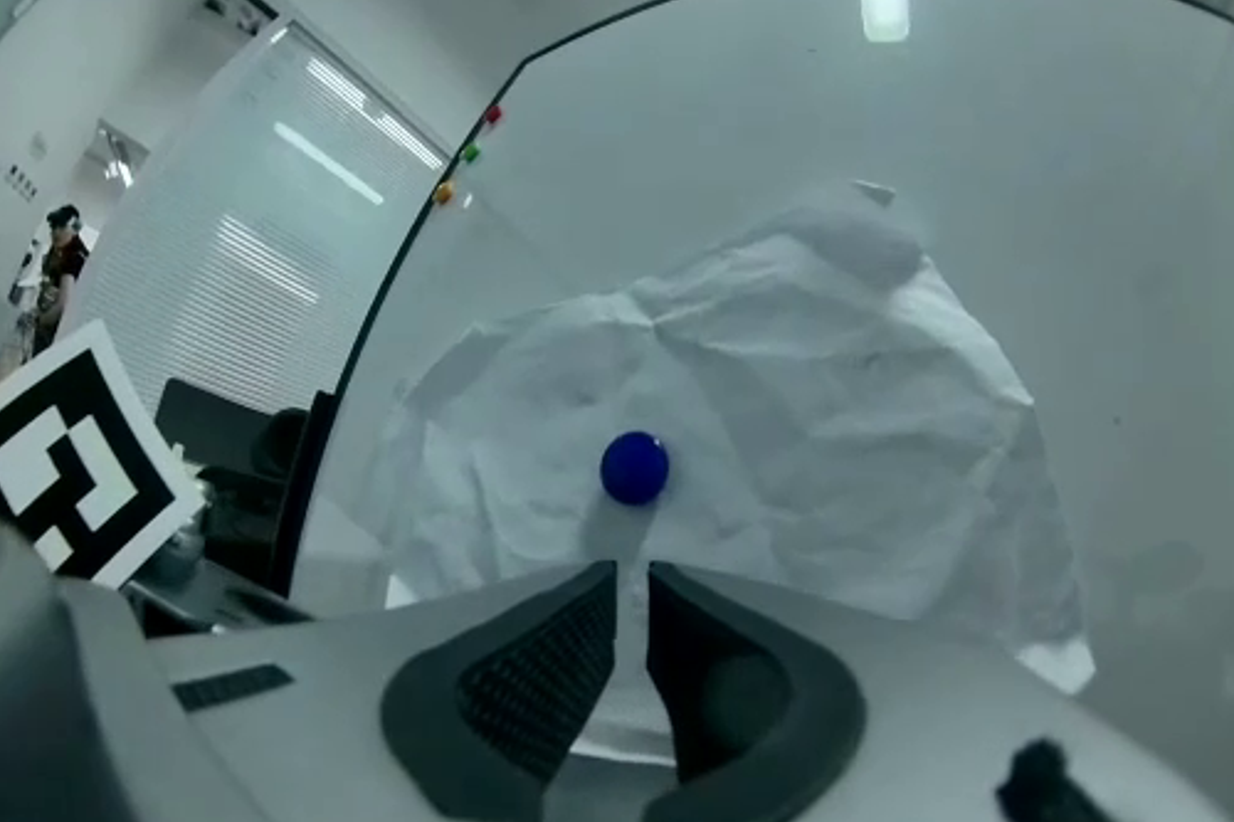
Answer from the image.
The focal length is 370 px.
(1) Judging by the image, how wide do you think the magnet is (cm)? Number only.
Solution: 2.7
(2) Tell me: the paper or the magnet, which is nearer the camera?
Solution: paper
